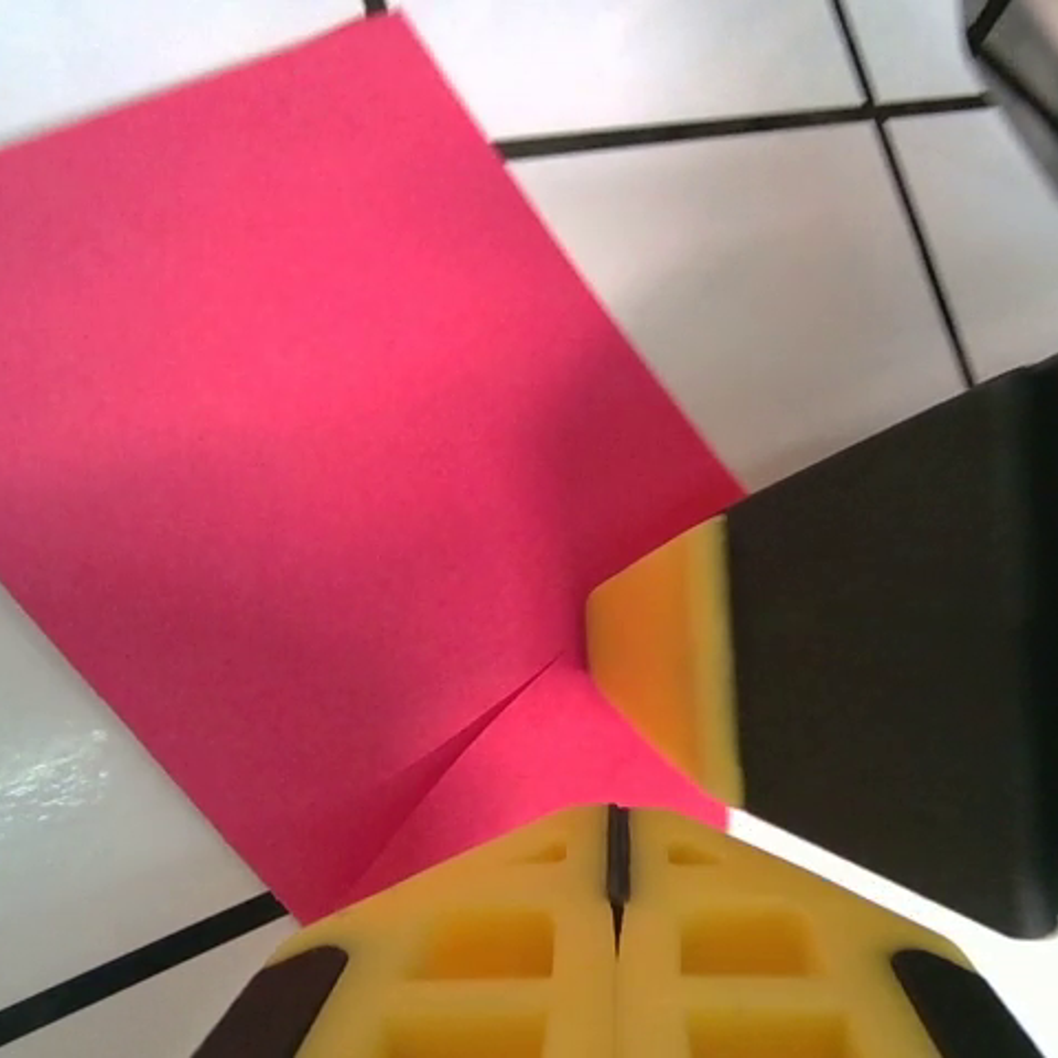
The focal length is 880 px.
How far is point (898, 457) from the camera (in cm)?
9.2
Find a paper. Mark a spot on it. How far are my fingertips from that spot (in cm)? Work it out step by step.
Where the fingertips would meet: at (619, 851), depth ≈ 9.4 cm
Paper: at (274, 406), depth ≈ 12.6 cm
Forward = object depth - fingertip depth = 12.6 - 9.4 = 3.2 cm
Right of the fingertips ≈ -4.9 cm
Down from the fingertips ≈ -5.3 cm
Distance = √(forward² + right² + down²) = √(3.2² + (-4.9)² + (-5.3)²) = 7.9 cm
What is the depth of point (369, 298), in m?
0.134
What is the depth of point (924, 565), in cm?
9.1
